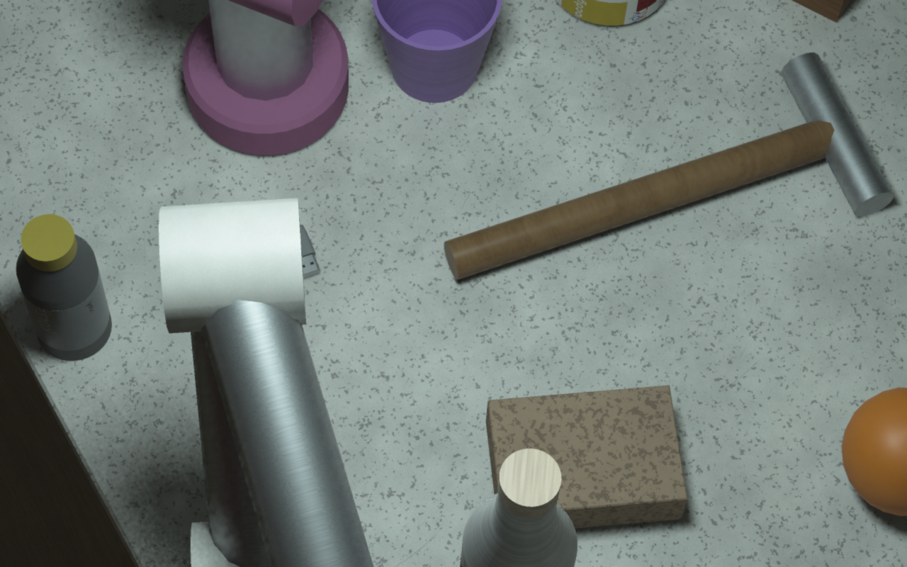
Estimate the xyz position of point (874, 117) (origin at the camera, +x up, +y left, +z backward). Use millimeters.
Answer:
(108, -273, -1425)

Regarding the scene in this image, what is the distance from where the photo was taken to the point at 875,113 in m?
1.43

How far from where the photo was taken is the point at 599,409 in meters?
1.29

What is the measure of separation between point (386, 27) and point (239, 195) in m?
0.14

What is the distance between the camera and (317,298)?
4.448ft

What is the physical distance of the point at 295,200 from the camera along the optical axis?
1086 mm

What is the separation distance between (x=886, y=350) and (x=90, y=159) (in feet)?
1.68

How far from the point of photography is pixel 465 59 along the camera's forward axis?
1368 mm

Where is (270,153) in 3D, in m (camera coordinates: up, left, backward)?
(0.083, 0.116, -1.394)

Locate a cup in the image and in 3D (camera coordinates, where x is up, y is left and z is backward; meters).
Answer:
[436,27], at (0.167, 0.011, -1.440)

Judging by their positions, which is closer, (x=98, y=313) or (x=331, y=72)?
(x=98, y=313)

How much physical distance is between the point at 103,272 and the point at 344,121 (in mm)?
184

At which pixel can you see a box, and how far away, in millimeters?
(599, 451), 1278 millimeters

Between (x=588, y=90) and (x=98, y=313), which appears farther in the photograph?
(x=588, y=90)

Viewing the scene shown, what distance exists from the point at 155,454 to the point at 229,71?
24.3 cm

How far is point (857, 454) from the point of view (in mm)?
1264

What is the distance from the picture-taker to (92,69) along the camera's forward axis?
4.676 ft

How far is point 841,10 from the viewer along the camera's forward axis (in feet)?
4.75
